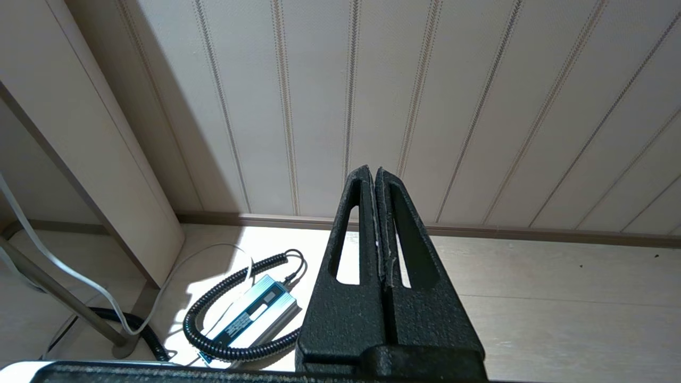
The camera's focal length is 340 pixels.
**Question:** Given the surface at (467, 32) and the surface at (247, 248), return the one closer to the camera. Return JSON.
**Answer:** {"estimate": "surface at (467, 32)"}

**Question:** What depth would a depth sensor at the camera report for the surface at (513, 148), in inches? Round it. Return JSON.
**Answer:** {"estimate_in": 21}

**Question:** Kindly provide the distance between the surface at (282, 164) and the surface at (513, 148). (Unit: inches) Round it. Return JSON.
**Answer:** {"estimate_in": 15}

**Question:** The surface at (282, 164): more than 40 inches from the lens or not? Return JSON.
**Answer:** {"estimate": false}

